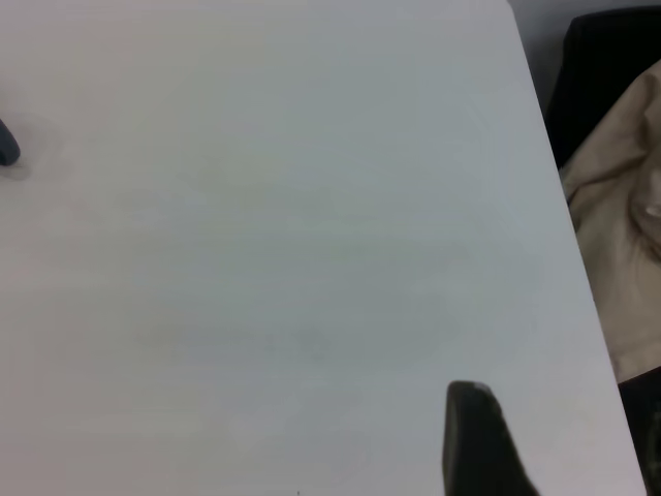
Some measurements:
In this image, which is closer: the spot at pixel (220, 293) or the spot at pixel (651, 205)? The spot at pixel (220, 293)
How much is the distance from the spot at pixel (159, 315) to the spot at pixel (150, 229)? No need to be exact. Approximately 8 centimetres
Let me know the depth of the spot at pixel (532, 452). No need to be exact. Approximately 47 centimetres
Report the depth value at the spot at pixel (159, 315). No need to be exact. Approximately 51 centimetres
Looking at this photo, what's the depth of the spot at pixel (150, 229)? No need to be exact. Approximately 54 centimetres
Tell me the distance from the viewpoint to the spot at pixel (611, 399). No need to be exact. Approximately 50 centimetres
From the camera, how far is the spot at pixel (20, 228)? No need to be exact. Approximately 53 centimetres
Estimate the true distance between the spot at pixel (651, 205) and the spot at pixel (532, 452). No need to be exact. Approximately 35 centimetres
